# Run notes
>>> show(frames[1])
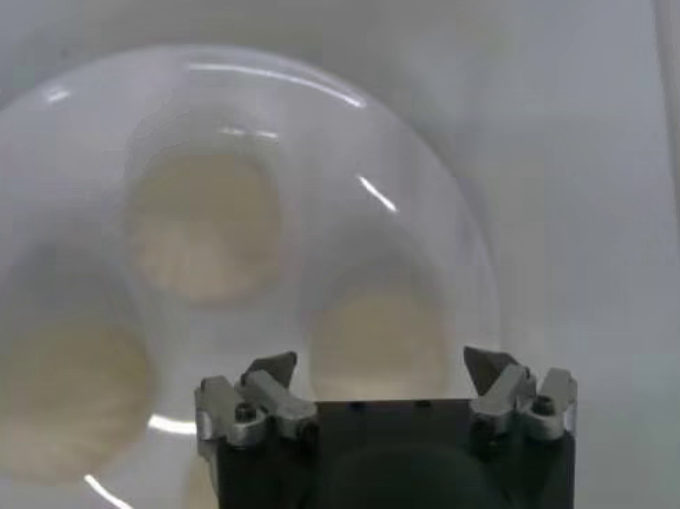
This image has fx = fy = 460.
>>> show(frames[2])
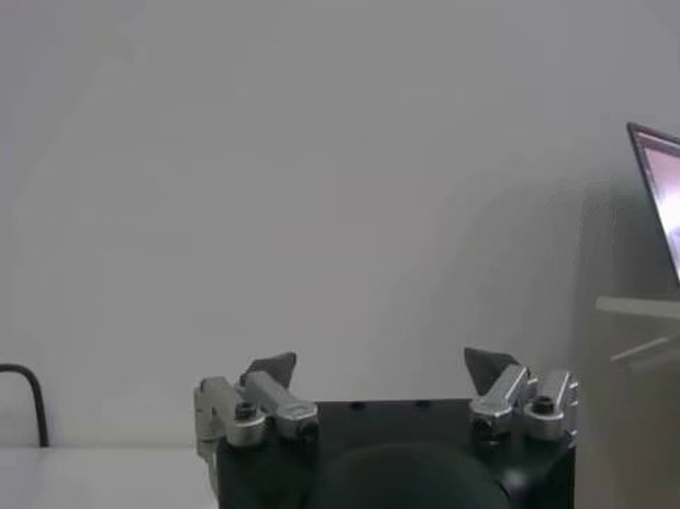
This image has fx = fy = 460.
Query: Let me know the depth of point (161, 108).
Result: 0.514 metres
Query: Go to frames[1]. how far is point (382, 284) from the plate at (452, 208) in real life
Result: 0.061 metres
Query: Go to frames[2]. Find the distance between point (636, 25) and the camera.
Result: 0.673 metres
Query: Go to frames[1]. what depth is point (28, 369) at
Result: 0.249 metres
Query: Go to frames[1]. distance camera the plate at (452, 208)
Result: 0.269 metres
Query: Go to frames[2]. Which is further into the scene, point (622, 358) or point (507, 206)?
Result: Point (507, 206)
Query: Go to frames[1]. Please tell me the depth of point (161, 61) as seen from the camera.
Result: 0.254 metres
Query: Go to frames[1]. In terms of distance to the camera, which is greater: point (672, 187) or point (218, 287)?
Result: Point (672, 187)
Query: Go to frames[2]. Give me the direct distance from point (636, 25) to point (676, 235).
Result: 0.353 metres
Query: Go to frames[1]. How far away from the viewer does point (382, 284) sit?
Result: 0.275 metres
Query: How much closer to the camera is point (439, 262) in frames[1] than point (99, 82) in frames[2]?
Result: 0.229 metres
